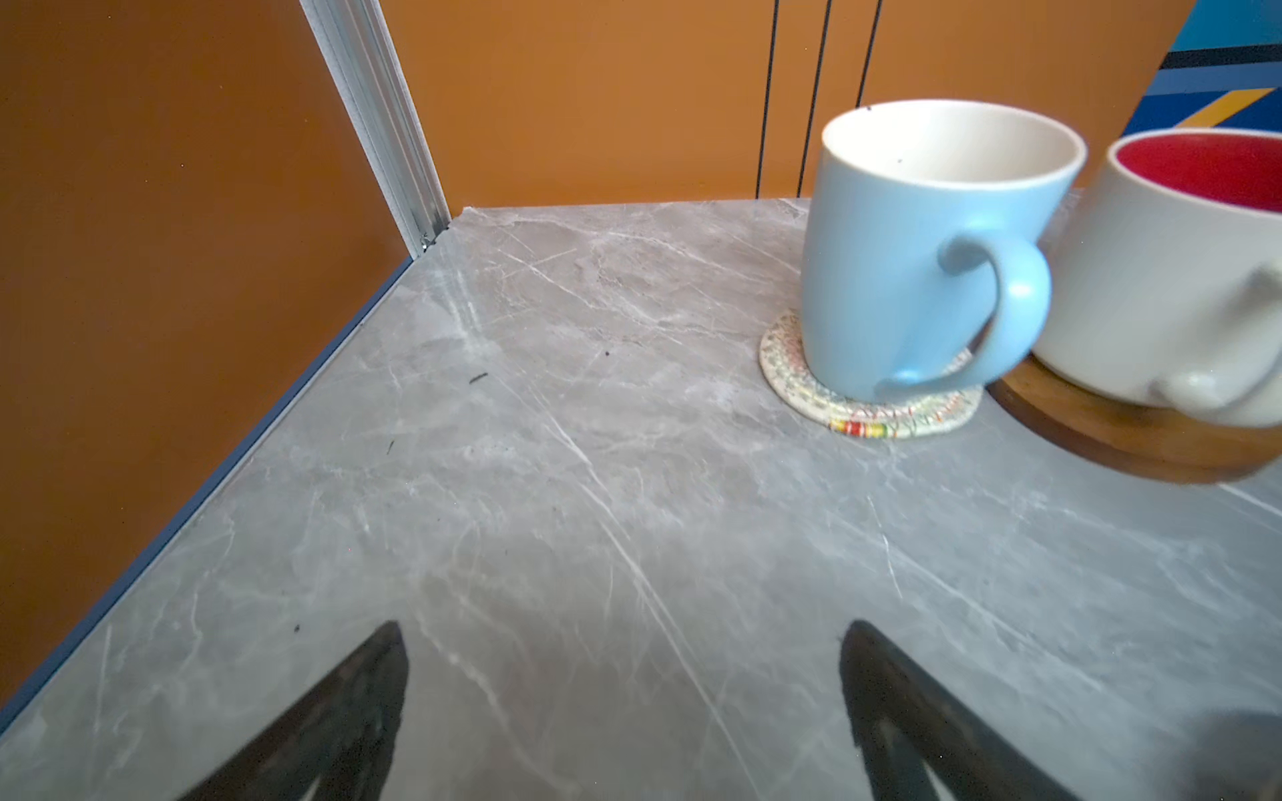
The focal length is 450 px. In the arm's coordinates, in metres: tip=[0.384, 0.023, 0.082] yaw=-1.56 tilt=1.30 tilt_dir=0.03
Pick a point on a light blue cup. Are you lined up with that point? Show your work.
Light blue cup: pixel (902, 264)
Where the gripper would land, going straight down: (639, 744)
Error right in the image ≈ 0.101 m
Error up in the image ≈ 0.108 m
Image right, in the arm's axes = (cos(yaw), sin(yaw)) = (cos(-1.56), sin(-1.56)) = (0.011, -1.000)
Image up, in the arm's axes = (-sin(yaw), cos(yaw)) = (1.000, 0.011)
Move = error right * image right + error up * image up = 0.101 * (0.011, -1.000) + 0.108 * (1.000, 0.011) = (0.109, -0.100) m
Target = tip + move = (0.384, 0.023) + (0.109, -0.100) = (0.493, -0.077) m
Length of the move = sqrt(0.109^2 + (-0.100)^2) = 0.148 m
Lined up (within 0.02 m)? 0.148 >= 0.02, so no
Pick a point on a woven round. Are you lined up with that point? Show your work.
Woven round: pixel (895, 416)
Where the gripper would land, going straight down: (639, 744)
Error right in the image ≈ 0.126 m
Error up in the image ≈ 0.114 m
Image right, in the arm's axes = (cos(yaw), sin(yaw)) = (cos(-1.56), sin(-1.56)) = (0.011, -1.000)
Image up, in the arm's axes = (-sin(yaw), cos(yaw)) = (1.000, 0.011)
Move = error right * image right + error up * image up = 0.126 * (0.011, -1.000) + 0.114 * (1.000, 0.011) = (0.115, -0.125) m
Target = tip + move = (0.384, 0.023) + (0.115, -0.125) = (0.499, -0.102) m
Length of the move = sqrt(0.115^2 + (-0.125)^2) = 0.170 m
Lined up (within 0.02 m)? 0.170 >= 0.02, so no
